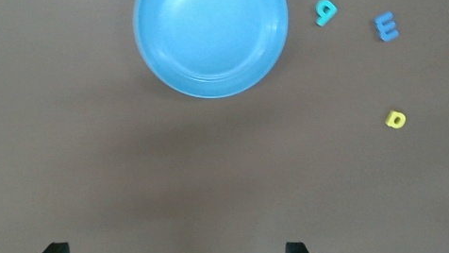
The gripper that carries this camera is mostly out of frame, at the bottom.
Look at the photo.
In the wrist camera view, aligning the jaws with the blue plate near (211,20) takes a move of 23 mm to the right and 156 mm up.
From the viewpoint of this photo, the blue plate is 485 mm away.
